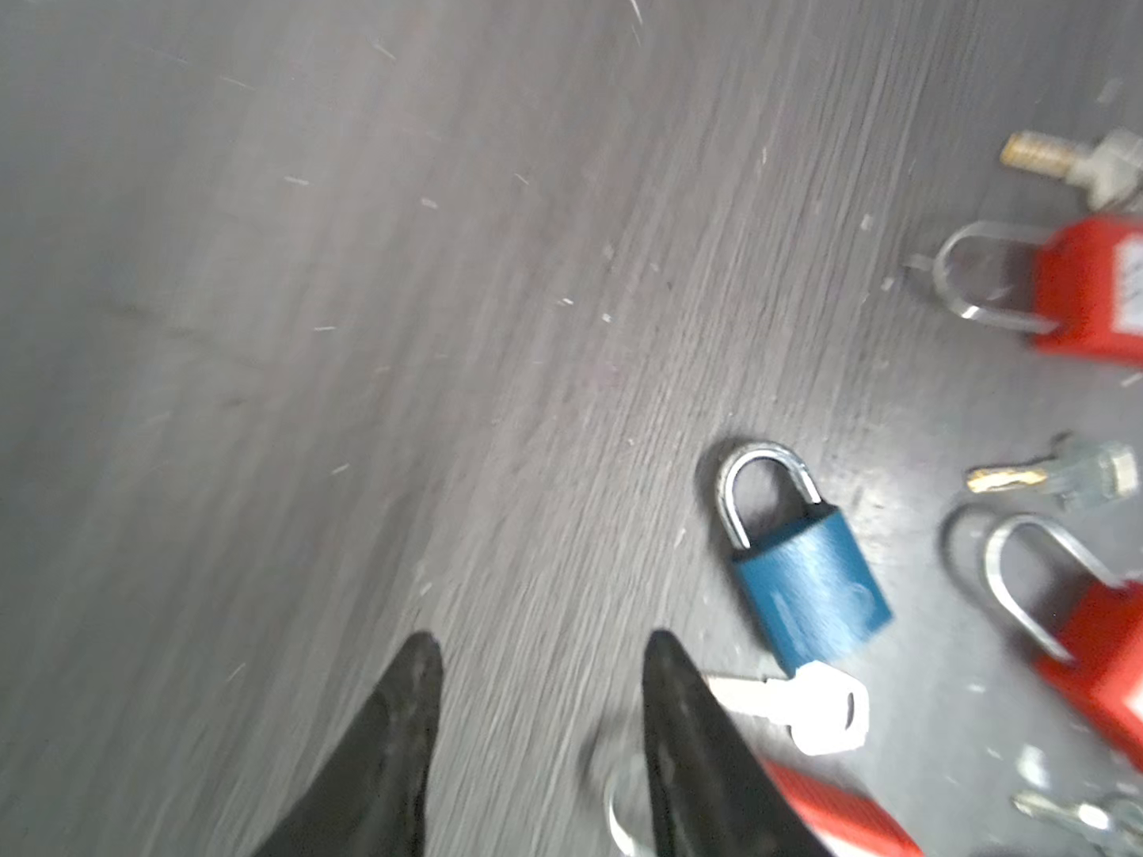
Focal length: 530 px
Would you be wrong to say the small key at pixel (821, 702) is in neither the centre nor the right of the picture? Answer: yes
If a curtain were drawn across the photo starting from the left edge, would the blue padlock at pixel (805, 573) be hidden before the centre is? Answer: no
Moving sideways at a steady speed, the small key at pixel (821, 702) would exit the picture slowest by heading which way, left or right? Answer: left
